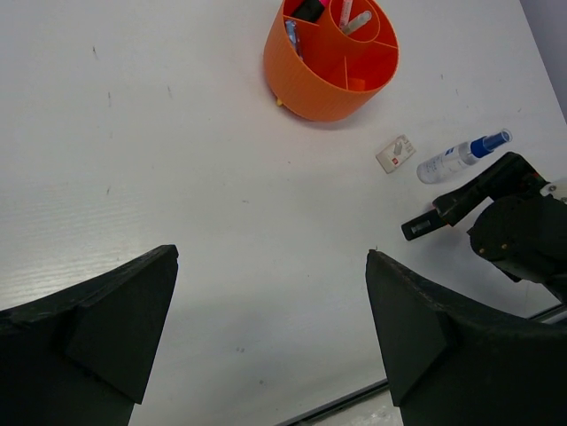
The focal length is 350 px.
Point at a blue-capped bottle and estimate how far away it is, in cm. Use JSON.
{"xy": [434, 170], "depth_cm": 47.3}
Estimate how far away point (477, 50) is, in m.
0.616
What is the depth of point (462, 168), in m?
0.444
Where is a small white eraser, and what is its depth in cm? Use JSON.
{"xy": [400, 150], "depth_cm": 47.8}
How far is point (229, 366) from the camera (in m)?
0.355
